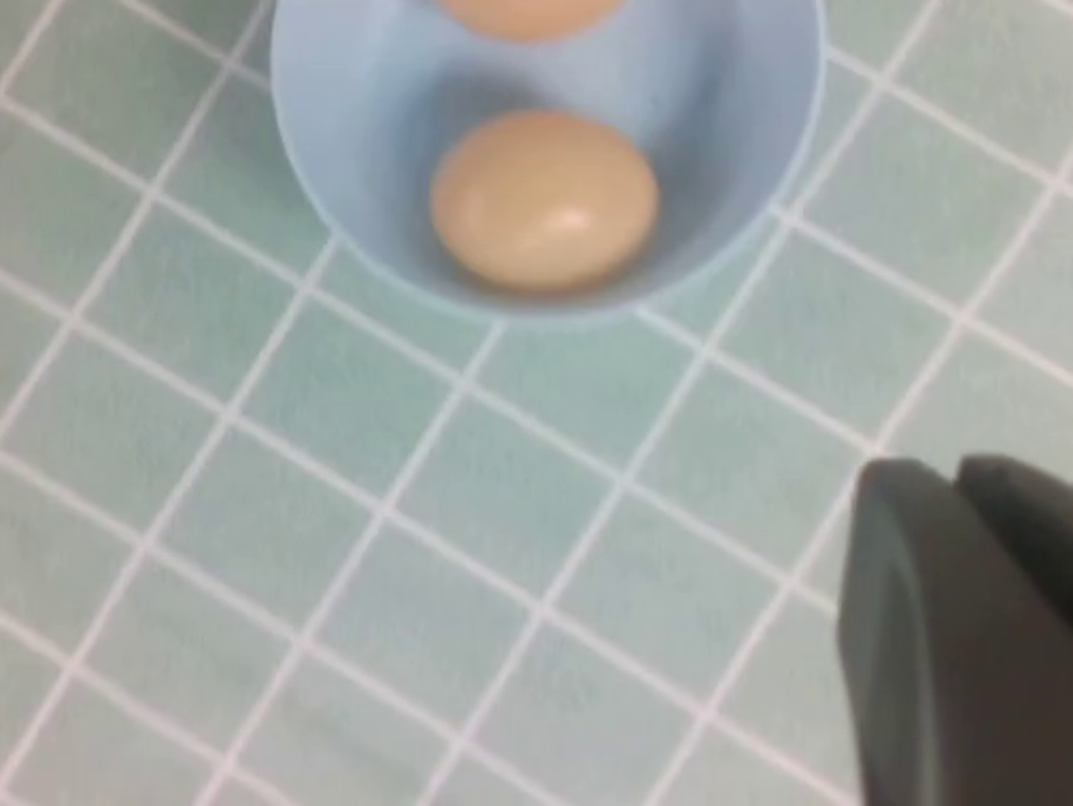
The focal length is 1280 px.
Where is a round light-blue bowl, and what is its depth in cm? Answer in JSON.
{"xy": [706, 66], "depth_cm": 32.0}
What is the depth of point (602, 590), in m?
0.327
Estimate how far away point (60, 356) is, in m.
0.339
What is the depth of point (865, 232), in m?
0.321
